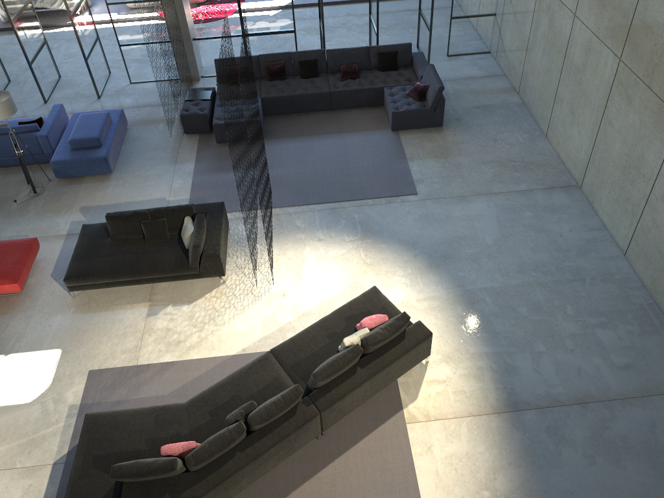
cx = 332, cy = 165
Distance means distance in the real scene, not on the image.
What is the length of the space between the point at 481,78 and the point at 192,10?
5965 millimetres

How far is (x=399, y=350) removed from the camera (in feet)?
20.4

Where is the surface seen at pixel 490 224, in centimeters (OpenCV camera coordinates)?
(235, 86, 842)

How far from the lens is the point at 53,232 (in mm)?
8689

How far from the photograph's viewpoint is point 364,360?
613 centimetres

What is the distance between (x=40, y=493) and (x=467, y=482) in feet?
14.1

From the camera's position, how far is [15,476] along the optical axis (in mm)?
5900

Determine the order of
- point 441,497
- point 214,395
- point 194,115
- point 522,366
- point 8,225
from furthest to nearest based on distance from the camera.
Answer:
1. point 194,115
2. point 8,225
3. point 522,366
4. point 214,395
5. point 441,497

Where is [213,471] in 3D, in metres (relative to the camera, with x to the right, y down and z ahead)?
(-1.11, 2.84, 5.30)

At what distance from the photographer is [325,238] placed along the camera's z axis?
8338mm

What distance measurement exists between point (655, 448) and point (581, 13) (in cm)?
574

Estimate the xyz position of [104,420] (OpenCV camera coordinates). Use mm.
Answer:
(-2354, 2637, 5892)

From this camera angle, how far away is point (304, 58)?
11066 mm

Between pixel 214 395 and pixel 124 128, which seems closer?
pixel 214 395

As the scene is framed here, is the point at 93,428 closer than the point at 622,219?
Yes

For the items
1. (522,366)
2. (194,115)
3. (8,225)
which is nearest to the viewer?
(522,366)

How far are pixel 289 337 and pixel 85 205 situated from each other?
4291 mm

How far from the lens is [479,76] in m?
11.7

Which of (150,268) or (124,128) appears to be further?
(124,128)

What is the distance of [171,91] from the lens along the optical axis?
35.3 ft

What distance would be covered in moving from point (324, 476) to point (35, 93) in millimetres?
9898

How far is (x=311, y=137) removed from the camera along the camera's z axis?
1030cm

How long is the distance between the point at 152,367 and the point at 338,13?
10104mm
